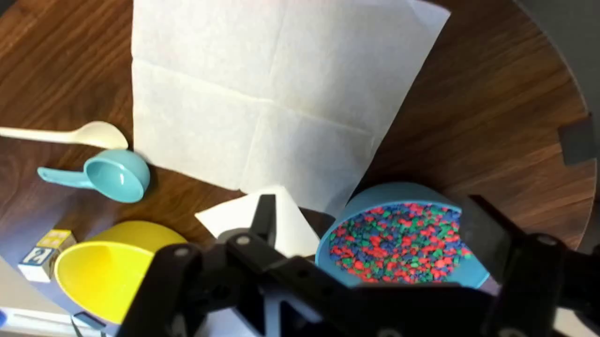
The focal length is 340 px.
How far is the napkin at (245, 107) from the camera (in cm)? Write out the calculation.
True size ≈ 25.3 cm
Opposite edges: (133, 107), (399, 107)
Size in the image = 399 - 133 = 266 px
Distance from the camera = focal length * true size / size in the image = 340 * 25.3 / 266 = 32.3 cm
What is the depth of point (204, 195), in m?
0.397
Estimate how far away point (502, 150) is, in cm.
33.3
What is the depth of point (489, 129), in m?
0.321
